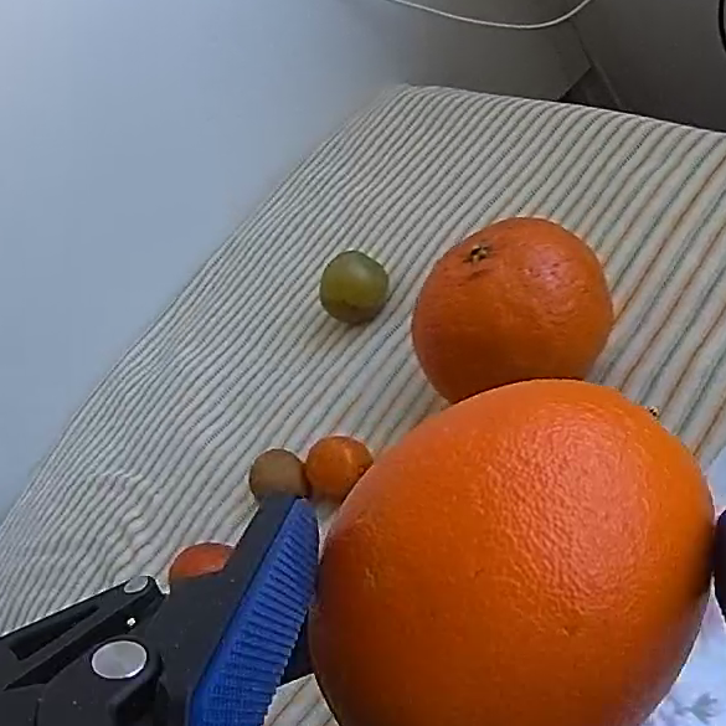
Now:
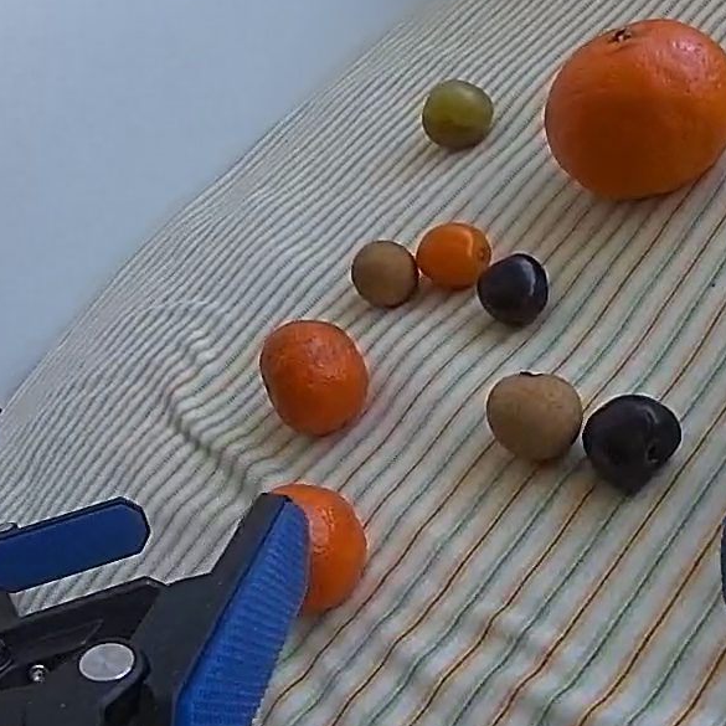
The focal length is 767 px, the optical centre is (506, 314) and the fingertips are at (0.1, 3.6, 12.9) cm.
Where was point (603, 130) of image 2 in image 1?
[458, 369]
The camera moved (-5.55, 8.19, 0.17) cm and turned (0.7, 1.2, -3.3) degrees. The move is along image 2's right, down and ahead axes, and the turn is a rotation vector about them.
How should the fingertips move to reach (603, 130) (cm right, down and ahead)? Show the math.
In image 1: (458, 369)
Lens distortion: small
Corrected for the turn = (458, 369) rotated by (-0.7, -1.2, 3.3) degrees = (438, 375)
Shift in y = 375 − 130 = 245 px
Pixels from centre = 375 − 314 = 61 px
Depth = (focal length × move down − pixels from centre × move ahead) / shift = (767 × 8.19 − 61 × 0.17) / 245 = (6281.73 − 10.37) / 245 = 6271.36 / 245 = 25.6 cm
Right of the camera ≈ 3.3 cm
Down from the camera ≈ -6.3 cm
Offset = (right, down, depth) − fingertips = (3.3, -6.3, 25.6) − (0.1, 3.6, 12.9) = (3.2, -9.9, 12.7) cm
Between the fingers? no
